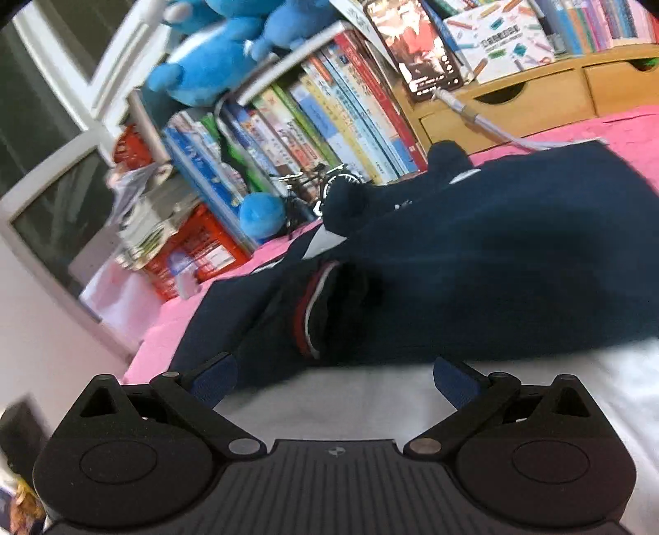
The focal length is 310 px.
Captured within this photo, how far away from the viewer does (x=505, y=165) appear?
0.751 feet

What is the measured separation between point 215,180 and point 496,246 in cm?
43.5

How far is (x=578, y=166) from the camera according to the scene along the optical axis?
182 mm

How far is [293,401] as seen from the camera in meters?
0.223

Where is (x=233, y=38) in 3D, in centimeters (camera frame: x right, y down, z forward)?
(-14.9, -35.3, 32.0)

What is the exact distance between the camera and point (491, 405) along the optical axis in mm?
70

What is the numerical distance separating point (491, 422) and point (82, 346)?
30.70 inches

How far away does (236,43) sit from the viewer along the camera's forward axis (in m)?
0.326

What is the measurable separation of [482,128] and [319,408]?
13.68 inches

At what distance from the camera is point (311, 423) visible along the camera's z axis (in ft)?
0.656

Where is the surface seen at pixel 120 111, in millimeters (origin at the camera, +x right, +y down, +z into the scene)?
(-592, -473, 588)

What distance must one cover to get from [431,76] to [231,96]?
11.34 inches

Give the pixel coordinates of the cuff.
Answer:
(309, 316)

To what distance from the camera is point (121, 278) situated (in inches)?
25.14

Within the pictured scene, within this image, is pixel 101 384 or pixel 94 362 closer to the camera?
pixel 101 384

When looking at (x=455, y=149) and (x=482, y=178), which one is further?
(x=455, y=149)

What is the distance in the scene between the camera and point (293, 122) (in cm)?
40.8

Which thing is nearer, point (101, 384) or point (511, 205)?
point (101, 384)

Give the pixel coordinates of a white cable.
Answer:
[494, 131]
